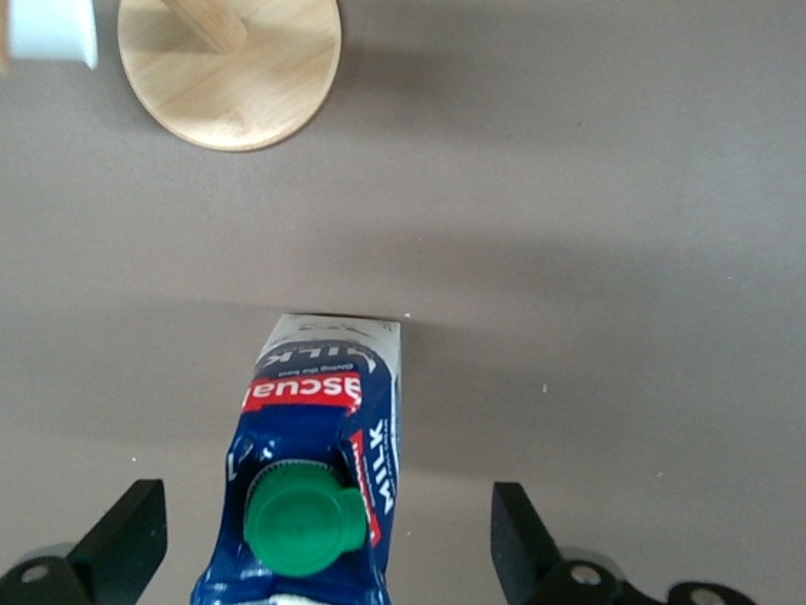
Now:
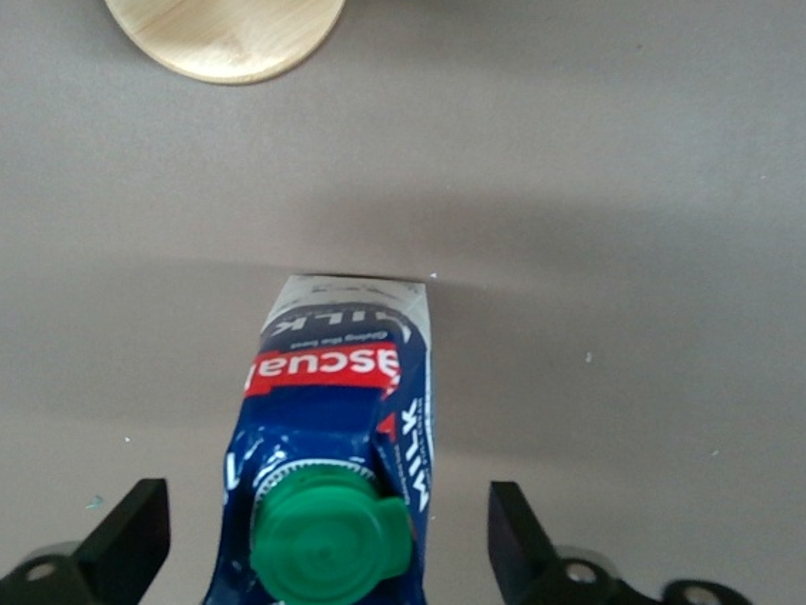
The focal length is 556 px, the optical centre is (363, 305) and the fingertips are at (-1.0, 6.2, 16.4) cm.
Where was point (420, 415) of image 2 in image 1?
[386, 433]
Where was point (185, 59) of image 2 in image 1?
[195, 131]
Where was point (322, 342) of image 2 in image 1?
[302, 371]
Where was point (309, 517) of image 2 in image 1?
[288, 501]
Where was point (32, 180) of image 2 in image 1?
[59, 230]
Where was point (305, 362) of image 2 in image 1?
[288, 387]
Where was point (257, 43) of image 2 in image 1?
[257, 119]
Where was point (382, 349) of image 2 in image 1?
[348, 377]
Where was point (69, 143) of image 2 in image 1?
[93, 199]
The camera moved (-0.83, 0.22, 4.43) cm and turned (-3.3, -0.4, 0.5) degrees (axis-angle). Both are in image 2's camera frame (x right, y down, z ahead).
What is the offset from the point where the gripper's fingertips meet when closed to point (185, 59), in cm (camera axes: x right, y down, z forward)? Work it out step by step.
In image 1: (195, 131)
Lens distortion: small
With the camera's turn undone = (195, 131) rotated by (3.3, 0.4, -0.5) degrees = (194, 97)
Parallax in y = 97 - 59 = 38 px
Pixels from centre = 97 - 305 = -208 px
Depth = (focal length * move down - pixels from centre * move ahead) / parallax = (556 * 0.22 - (-208) * 4.43) / 38 = (122.32 - (-921.44)) / 38 = 1043.76 / 38 = 27.5 cm
Right of the camera = (x - centre x) * depth / focal length = (185 - 363) * 27.5 / 556 = -8.8 cm
Down from the camera = (y - centre y) * depth / focal length = (59 - 305) * 27.5 / 556 = -12.2 cm
From the fingertips = (right, down, depth) - fingertips = (-8.8, -12.2, 27.5) - (-1.0, 6.2, 16.4) = (-7.8, -18.4, 11.1) cm
Would closing now pinch that exact spot? no
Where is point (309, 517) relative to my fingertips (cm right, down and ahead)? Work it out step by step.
In image 1: (288, 501)
Lens distortion: small
With the camera's turn undone = (288, 501) rotated by (3.3, 0.4, -0.5) degrees = (295, 466)
Parallax in y = 466 - 517 = -51 px
Pixels from centre = 466 - 305 = 161 px
Depth = (focal length * move down - pixels from centre * move ahead) / parallax = (556 * 0.22 - 161 * 4.43) / (-51) = (122.32 - 713.23) / (-51) = -590.91 / (-51) = 11.6 cm
Right of the camera = (x - centre x) * depth / focal length = (309 - 363) * 11.6 / 556 = -1.1 cm
Down from the camera = (y - centre y) * depth / focal length = (517 - 305) * 11.6 / 556 = 4.4 cm
From the fingertips = (right, down, depth) - fingertips = (-1.1, 4.4, 11.6) - (-1.0, 6.2, 16.4) = (-0.1, -1.8, -4.8) cm
Would closing now pinch that exact spot? no
